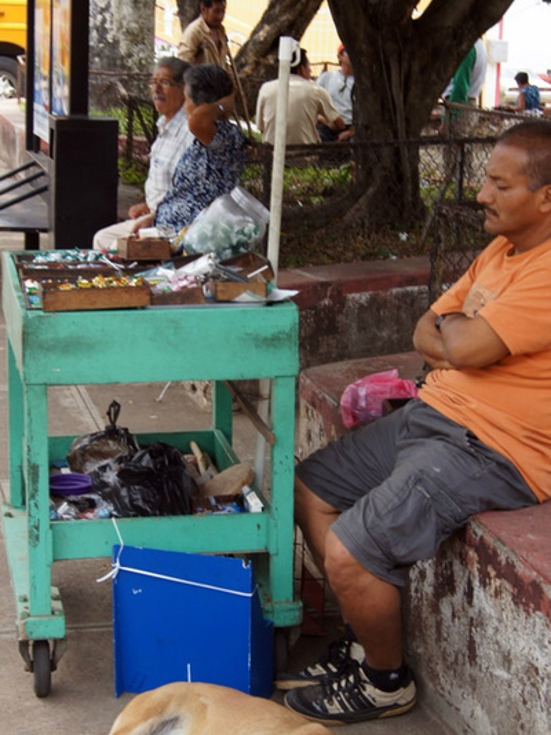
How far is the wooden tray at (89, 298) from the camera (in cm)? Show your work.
Opposite edges: (41, 301), (151, 296)
True size ≈ 33.0 cm
Apparent size = √((151 − 41)² + (301 − 296)²) = 110 px
Focal length ≈ 1380 px
Distance from the camera = focal length × true size ÷ apparent size = 1380 × 33.0 ÷ 110 = 414.0 cm
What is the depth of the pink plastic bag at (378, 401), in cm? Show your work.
Opposite edges: (340, 415), (414, 381)
True size ≈ 29.3 cm
Apparent size = √((414 − 340)² + (415 − 381)²) = 81 px
Distance from the camera = focal length × true size ÷ apparent size = 1380 × 29.3 ÷ 81 = 499.2 cm
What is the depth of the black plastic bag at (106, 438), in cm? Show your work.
Opposite edges: (67, 463), (131, 433)
True size ≈ 25.9 cm
Apparent size = √((131 − 67)² + (463 − 433)²) = 71 px
Distance from the camera = focal length × true size ÷ apparent size = 1380 × 25.9 ÷ 71 = 503.4 cm
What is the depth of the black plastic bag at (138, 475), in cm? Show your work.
Opposite edges: (92, 482), (196, 482)
True size ≈ 35.4 cm
Apparent size = 196 − 92 = 104 px
Distance from the camera = focal length × true size ÷ apparent size = 1380 × 35.4 ÷ 104 = 469.7 cm
